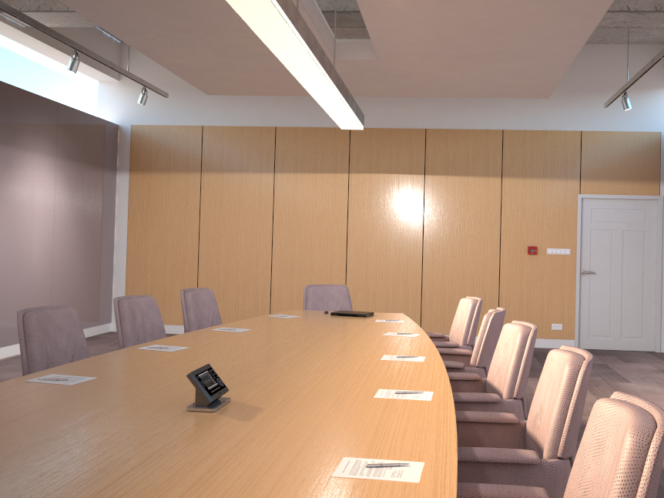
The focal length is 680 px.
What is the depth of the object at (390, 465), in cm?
188.1
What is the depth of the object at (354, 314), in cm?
593.7
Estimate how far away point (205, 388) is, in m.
2.474
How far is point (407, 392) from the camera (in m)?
2.821
